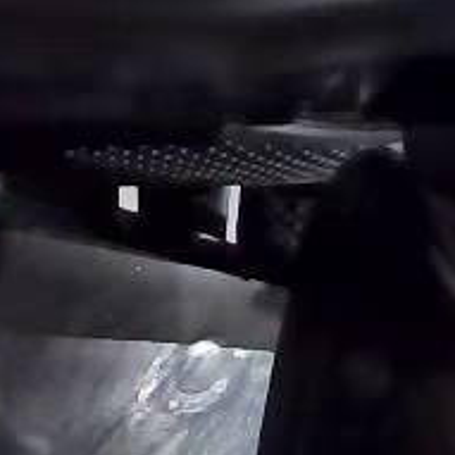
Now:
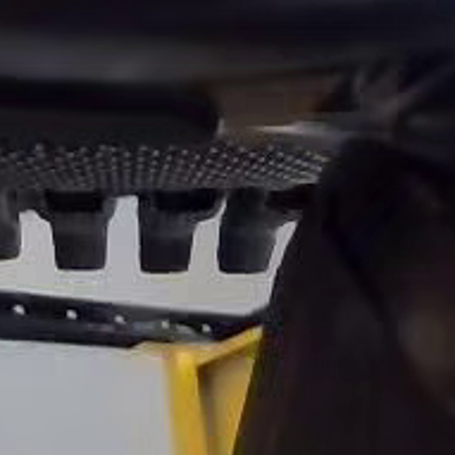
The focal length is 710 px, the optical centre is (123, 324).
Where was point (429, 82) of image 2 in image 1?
on the gripper
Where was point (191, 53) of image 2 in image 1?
on the gripper
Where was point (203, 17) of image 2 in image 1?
on the gripper
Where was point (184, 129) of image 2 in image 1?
on the gripper
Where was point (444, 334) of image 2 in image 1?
on the gripper
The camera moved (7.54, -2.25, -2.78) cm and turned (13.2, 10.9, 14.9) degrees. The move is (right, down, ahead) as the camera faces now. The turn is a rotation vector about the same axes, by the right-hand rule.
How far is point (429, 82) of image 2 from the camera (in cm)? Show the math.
Same point in image 1: it moves with the camera, so can't triangulate
Estimated depth ≈ 4.7 cm
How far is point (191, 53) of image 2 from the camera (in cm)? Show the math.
Same point in image 1: it moves with the camera, so can't triangulate
Estimated depth ≈ 4.3 cm
